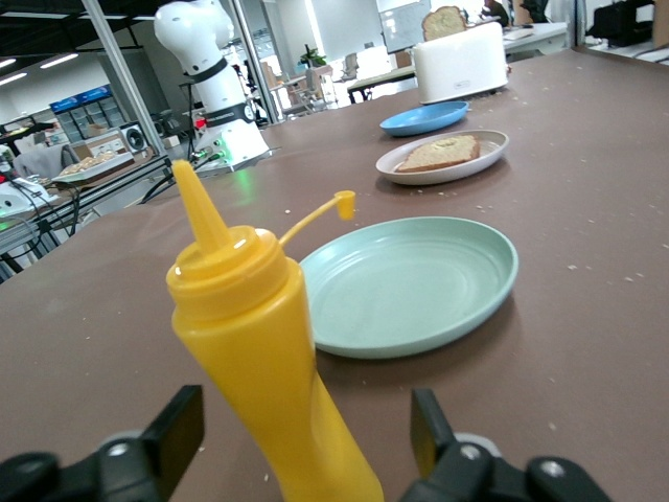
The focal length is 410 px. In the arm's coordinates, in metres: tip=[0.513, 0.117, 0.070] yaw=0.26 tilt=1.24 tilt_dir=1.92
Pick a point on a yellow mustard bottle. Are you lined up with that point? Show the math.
Yellow mustard bottle: pixel (260, 356)
Going straight down, the gripper lands at: (310, 400)
Error right in the picture ~ -0.002 m
Error up in the picture ~ -0.021 m, ignoring height (the point only appears above the landing spot because of the viewpoint)
Picture right, in the arm's axes = (cos(yaw), sin(yaw)) = (cos(0.26), sin(0.26)) = (0.966, 0.257)
Picture up, in the arm's axes = (-sin(yaw), cos(yaw)) = (-0.257, 0.966)
Move = error right * picture right + error up * picture up = -0.002 * (0.966, 0.257) + (-0.021) * (-0.257, 0.966) = (0.003, -0.021) m
Target = tip + move = (0.513, 0.117) + (0.003, -0.021) = (0.516, 0.096) m
Length of the move = sqrt(0.003**2 + (-0.021)**2) = 0.021 m
Lined up (within 0.02 m)? 0.021 >= 0.02, so no
